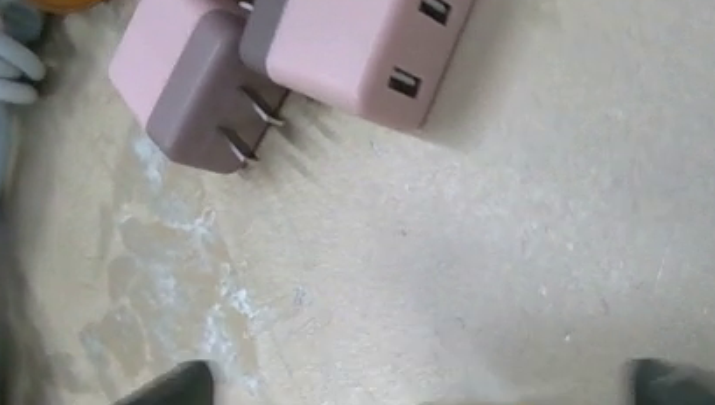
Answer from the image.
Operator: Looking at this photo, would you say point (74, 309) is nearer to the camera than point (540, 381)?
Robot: no
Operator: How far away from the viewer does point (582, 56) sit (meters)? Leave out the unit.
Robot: 0.167
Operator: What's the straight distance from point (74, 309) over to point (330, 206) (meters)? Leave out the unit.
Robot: 0.124
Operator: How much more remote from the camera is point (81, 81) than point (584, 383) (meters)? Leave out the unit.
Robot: 0.139
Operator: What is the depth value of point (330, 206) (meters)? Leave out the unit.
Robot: 0.209
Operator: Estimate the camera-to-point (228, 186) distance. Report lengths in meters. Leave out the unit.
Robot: 0.236
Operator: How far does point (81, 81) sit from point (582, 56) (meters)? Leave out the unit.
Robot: 0.196
